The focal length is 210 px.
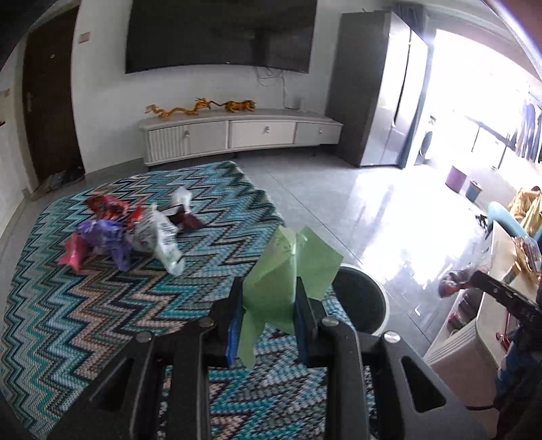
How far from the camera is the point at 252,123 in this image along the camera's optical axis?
1.46 meters

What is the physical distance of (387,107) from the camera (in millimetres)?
1531

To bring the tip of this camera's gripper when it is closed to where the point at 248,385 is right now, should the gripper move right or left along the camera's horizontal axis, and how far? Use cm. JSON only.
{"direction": "left", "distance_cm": 1.9}

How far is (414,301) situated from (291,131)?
5.154 feet

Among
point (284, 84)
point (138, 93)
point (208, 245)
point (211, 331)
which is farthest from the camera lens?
point (284, 84)

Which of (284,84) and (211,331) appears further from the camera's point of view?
(284,84)

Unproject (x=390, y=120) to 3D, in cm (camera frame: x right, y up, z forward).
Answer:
(125.5, 110.3, 166.6)

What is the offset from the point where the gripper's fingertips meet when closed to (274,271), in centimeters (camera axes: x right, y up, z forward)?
(0.3, 1.3, -3.1)

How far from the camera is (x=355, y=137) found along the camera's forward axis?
5.935 ft

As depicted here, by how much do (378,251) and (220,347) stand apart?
3.802 ft

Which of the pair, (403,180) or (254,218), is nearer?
(254,218)

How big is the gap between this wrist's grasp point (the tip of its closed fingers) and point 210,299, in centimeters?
13.5

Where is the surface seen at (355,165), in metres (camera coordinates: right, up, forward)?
(0.891, 0.635, 1.919)

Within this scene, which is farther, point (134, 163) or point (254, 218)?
point (134, 163)

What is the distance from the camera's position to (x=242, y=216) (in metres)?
0.36

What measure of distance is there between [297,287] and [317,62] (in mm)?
2292

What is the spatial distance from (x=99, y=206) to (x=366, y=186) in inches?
71.05

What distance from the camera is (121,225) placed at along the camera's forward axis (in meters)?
0.27

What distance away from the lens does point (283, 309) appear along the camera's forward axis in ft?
0.33

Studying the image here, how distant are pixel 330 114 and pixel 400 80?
3.006 ft

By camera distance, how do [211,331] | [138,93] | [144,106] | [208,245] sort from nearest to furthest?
1. [211,331]
2. [208,245]
3. [138,93]
4. [144,106]

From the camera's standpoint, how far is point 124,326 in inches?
7.20

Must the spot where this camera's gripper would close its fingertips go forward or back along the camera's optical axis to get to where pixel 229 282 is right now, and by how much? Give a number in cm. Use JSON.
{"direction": "forward", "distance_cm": 12.6}

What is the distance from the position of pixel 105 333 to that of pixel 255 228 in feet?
0.90

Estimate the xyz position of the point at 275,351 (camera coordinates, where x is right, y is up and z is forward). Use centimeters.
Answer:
(0.8, -13.1, 19.4)

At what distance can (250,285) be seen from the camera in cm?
10.2

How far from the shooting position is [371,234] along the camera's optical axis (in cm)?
114.7
